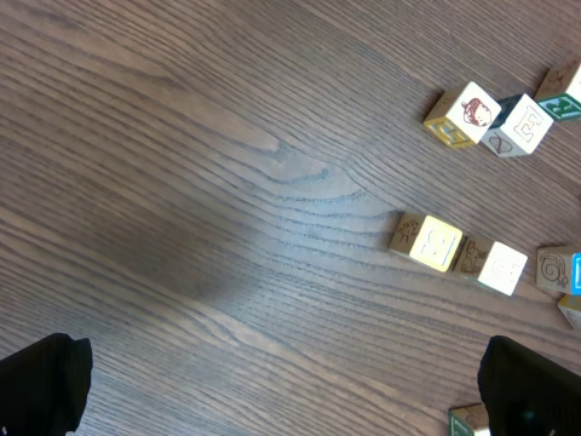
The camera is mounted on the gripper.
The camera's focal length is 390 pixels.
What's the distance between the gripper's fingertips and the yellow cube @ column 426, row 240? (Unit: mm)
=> About 197mm.
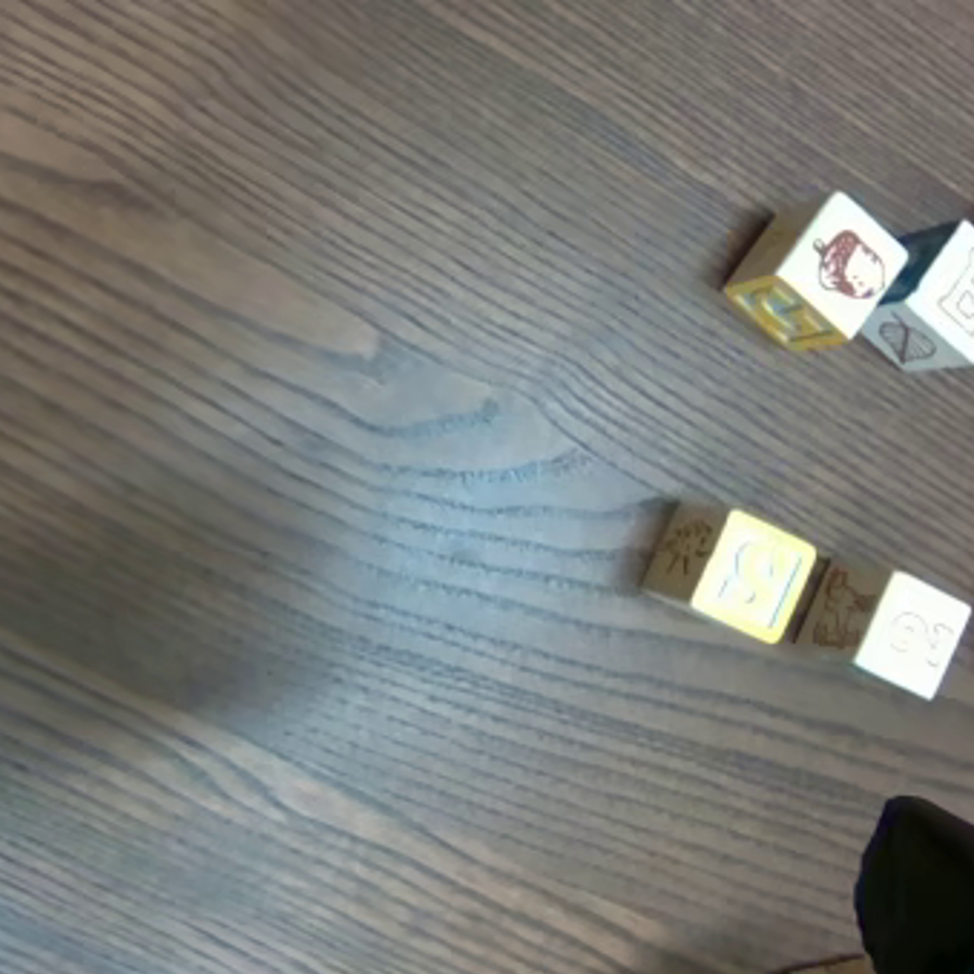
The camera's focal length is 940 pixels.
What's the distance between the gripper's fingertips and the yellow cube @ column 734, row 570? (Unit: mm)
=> About 197mm.
